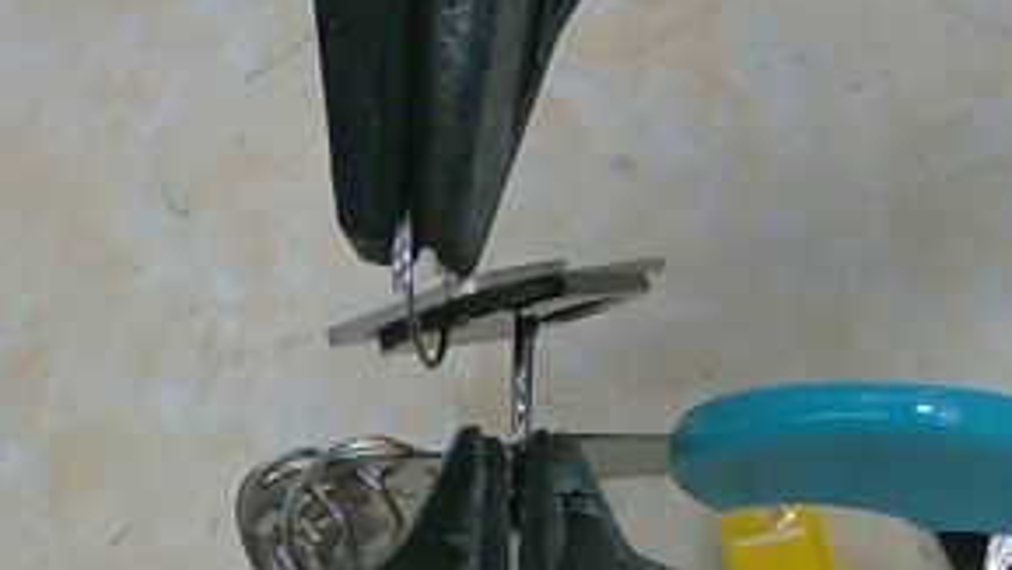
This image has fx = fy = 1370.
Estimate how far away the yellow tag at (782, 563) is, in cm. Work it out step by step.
Physical span ≈ 2.3 cm
Endpoints: (723, 563), (831, 563)
Span in the image = 831 − 723 = 108 px
Distance = focal length × physical span ÷ span in the image = 1370 × 2.3 ÷ 108 = 29.2 cm
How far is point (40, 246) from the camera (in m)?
0.43
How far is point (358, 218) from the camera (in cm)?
12.7
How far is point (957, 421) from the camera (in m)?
0.13
